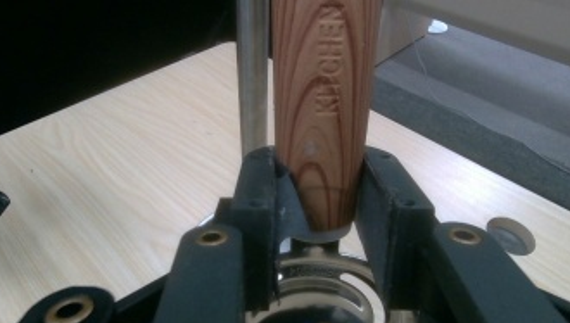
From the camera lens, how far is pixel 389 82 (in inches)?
84.62

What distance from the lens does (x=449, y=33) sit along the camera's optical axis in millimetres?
2635

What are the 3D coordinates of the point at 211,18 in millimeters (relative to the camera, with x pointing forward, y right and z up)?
(1603, -317, 620)

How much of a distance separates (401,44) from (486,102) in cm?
63.3

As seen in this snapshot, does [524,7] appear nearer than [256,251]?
No

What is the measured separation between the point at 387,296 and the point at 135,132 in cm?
47.7

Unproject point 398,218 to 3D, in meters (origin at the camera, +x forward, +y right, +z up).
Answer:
(0.074, 0.022, -0.011)

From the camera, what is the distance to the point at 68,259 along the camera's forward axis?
0.363 metres

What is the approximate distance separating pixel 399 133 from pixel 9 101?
114.6 centimetres

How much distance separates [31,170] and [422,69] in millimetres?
2215

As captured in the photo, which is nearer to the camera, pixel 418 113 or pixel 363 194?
pixel 363 194

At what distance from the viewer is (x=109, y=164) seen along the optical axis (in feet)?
1.486

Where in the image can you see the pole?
(251, 49)

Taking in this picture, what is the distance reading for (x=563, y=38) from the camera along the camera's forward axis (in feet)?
5.022

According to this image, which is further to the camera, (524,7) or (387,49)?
(387,49)

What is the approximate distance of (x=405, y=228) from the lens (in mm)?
75

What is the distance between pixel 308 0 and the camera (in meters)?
0.075

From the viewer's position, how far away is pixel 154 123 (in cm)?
51.2

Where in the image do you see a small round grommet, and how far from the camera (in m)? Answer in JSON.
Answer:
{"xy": [512, 235], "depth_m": 0.406}
